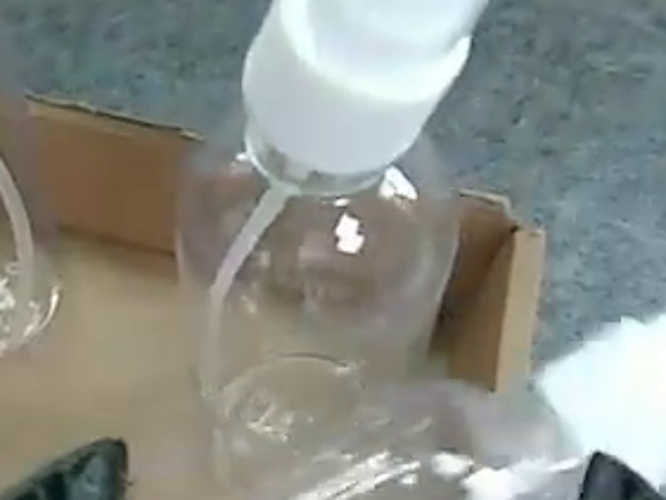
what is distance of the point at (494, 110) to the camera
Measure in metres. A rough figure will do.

0.27 metres.

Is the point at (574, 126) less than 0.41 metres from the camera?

Yes.

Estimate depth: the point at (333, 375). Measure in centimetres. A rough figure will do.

16 centimetres.

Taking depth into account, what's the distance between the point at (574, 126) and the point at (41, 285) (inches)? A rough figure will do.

5 inches.

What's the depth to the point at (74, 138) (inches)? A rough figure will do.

9 inches.

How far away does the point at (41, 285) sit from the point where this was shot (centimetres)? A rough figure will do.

23 centimetres.

